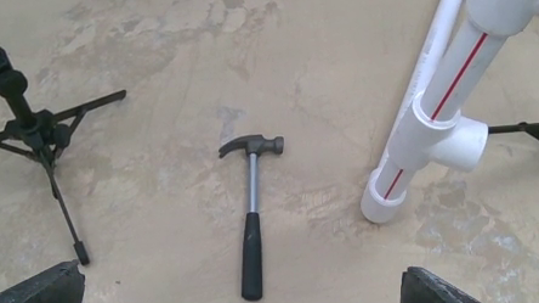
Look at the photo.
In a frame centered on the thin tripod near (35, 129) with image x pointing right, is the x coordinate of the hammer near (256, 145) negative or positive?
(A) positive (B) negative
A
Would the thin tripod near (35, 129) mostly fit inside a crop of the image's left half?
(A) yes (B) no
A
